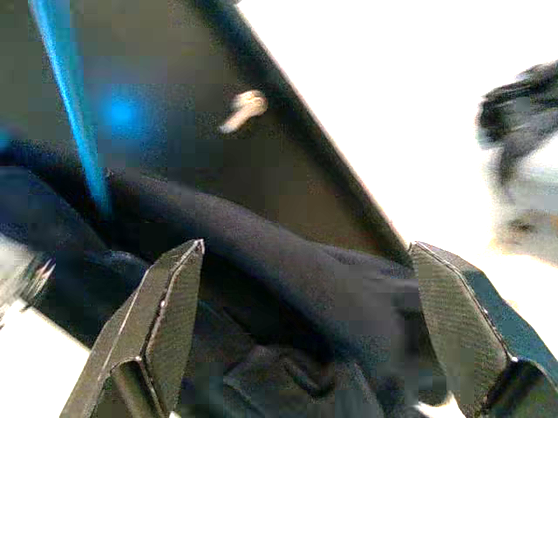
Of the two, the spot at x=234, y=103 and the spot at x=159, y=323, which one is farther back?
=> the spot at x=234, y=103
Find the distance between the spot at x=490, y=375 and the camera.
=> ~2.8 in
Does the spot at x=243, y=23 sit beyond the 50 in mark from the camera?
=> nope
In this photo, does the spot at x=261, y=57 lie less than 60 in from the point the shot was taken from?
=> yep
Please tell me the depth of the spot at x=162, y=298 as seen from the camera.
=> ~3.2 in
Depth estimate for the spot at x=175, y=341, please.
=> ~3.1 in
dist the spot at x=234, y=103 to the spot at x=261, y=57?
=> ~6.1 in
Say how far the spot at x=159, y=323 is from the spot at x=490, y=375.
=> ~2.7 in
